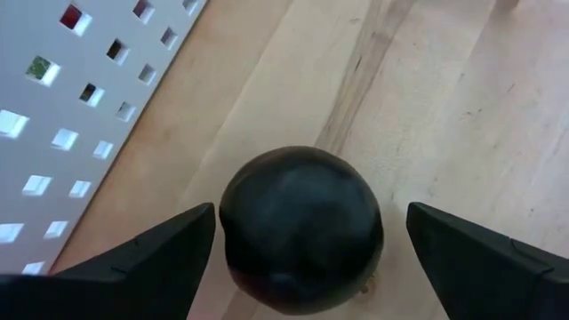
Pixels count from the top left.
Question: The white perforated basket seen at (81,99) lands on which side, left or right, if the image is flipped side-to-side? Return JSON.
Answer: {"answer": "right"}

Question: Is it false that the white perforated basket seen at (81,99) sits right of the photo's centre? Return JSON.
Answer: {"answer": "yes"}

